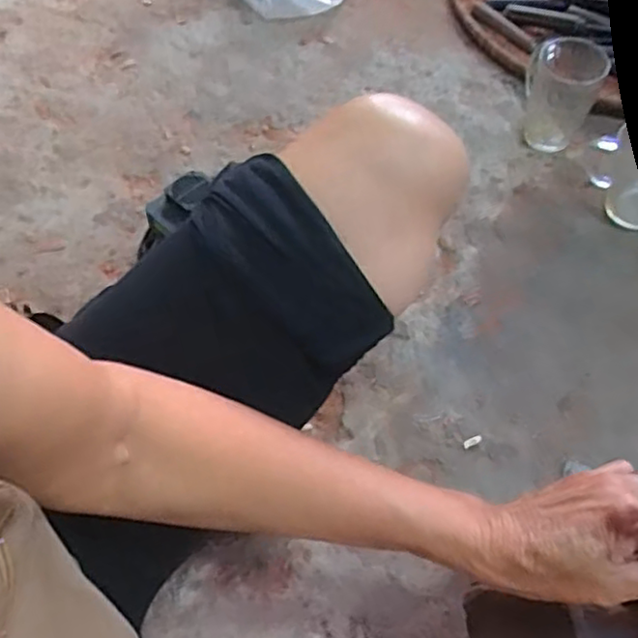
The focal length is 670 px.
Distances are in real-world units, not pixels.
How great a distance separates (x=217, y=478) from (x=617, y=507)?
8.30 inches

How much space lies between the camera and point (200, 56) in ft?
2.939

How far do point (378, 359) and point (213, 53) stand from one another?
492 mm

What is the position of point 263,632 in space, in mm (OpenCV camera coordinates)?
(-48, 273, 581)

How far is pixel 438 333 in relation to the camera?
70.3 cm

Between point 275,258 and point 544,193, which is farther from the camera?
point 544,193

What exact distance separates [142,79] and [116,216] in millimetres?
210

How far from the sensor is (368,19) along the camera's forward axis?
933mm

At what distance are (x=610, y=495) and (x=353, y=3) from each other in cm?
80.6

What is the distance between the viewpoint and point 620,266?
0.719 m

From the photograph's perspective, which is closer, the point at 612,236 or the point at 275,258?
the point at 275,258

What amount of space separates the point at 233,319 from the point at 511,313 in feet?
1.315

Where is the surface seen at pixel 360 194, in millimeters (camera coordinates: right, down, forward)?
(23, -71, 382)

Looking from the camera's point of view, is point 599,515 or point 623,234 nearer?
point 599,515

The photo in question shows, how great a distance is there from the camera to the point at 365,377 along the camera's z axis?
0.689m

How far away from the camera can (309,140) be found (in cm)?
40.0

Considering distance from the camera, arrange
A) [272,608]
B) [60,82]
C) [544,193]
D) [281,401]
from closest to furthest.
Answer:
[281,401] → [272,608] → [544,193] → [60,82]

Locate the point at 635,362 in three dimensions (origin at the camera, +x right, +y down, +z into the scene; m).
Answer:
(0.321, 0.045, 0.677)

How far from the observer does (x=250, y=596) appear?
1.955 feet

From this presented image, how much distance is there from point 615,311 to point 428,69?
0.401m

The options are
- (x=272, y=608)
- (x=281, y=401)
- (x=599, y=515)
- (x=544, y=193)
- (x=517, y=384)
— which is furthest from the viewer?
(x=544, y=193)

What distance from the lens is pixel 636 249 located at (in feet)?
2.377

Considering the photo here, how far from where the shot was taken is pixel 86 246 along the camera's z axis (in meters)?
0.762
